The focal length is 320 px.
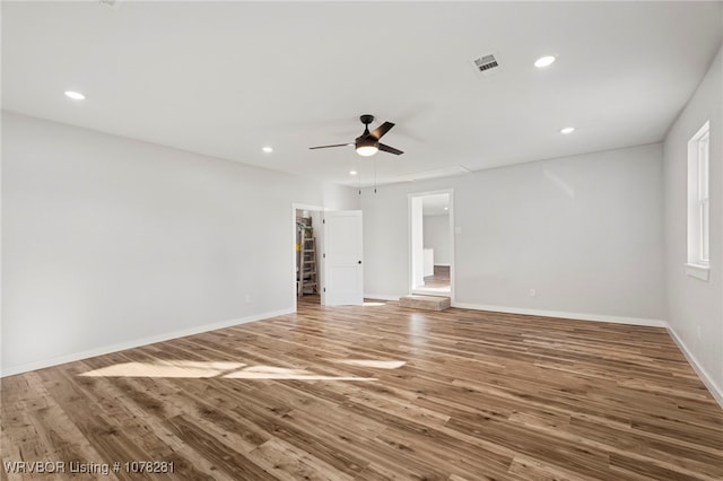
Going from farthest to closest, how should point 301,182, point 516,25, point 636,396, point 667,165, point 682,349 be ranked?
point 301,182
point 667,165
point 682,349
point 636,396
point 516,25

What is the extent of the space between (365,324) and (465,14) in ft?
14.5

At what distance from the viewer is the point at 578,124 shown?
4074mm

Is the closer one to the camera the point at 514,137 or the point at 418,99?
the point at 418,99

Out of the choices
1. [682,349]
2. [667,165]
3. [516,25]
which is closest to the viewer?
[516,25]

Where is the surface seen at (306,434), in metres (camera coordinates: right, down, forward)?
(-0.38, 1.35, 2.24)

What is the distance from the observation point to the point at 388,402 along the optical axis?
2686 mm

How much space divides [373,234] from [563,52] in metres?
5.93

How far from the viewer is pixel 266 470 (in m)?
1.88

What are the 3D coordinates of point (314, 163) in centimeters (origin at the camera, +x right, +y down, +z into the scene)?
(-83, -137, 571)

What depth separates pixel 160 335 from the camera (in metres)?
4.58

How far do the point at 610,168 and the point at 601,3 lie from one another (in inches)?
163

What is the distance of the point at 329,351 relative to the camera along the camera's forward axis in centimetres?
402

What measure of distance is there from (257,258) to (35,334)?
2983 millimetres

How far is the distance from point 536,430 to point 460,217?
4917 mm

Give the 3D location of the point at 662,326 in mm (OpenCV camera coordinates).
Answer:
(4529, 1300, 4848)

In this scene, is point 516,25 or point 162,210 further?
point 162,210

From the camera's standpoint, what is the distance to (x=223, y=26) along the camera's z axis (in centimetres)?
216

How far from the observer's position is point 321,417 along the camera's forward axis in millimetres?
2471

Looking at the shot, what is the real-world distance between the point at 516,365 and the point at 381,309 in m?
3.38

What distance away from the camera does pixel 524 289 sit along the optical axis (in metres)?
6.00

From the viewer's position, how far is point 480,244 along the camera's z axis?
650 centimetres

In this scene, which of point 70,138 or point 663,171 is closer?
point 70,138
